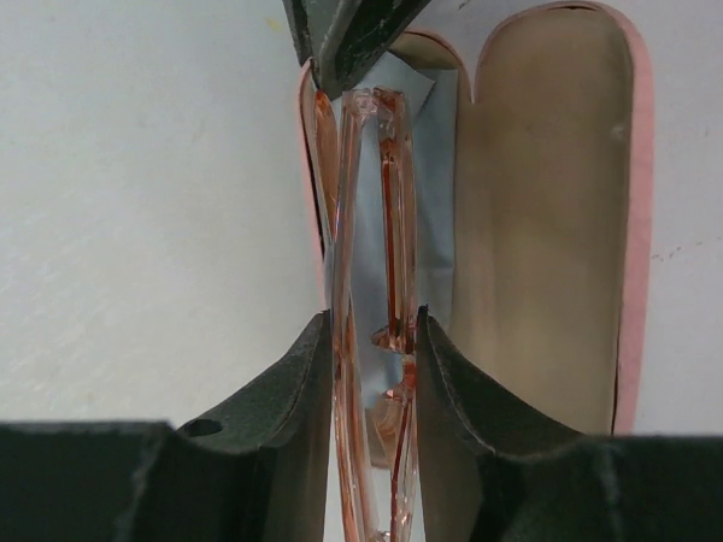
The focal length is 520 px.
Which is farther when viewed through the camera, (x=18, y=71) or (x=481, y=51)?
(x=481, y=51)

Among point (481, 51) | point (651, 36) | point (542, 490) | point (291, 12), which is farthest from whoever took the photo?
point (651, 36)

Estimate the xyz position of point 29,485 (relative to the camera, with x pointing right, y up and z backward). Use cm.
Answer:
(-2.0, -1.3, -3.1)

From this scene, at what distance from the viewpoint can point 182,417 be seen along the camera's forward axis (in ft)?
0.621

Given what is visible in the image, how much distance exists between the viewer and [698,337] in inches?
11.06

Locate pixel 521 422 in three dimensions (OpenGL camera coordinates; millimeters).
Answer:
(23, -22, -74)

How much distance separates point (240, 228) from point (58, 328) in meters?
0.066

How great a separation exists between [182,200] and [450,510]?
0.135 m

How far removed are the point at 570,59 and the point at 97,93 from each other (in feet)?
0.458

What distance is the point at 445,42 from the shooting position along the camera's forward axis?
0.188 metres

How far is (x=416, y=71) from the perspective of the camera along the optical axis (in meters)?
0.180

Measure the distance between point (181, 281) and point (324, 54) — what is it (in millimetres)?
89

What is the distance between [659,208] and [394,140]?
0.585 ft

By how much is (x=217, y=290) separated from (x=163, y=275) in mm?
19

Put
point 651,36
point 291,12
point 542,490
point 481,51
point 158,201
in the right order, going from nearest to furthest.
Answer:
point 542,490
point 291,12
point 158,201
point 481,51
point 651,36

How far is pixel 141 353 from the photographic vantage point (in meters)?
0.180

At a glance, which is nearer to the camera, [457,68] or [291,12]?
[291,12]

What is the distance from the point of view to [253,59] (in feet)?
0.562

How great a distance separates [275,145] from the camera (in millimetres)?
180

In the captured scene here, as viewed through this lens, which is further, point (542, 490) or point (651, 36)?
point (651, 36)

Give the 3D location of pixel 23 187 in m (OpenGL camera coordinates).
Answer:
(-0.101, 0.025, -0.157)

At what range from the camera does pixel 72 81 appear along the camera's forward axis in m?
0.156

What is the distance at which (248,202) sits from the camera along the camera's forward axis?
18.1cm
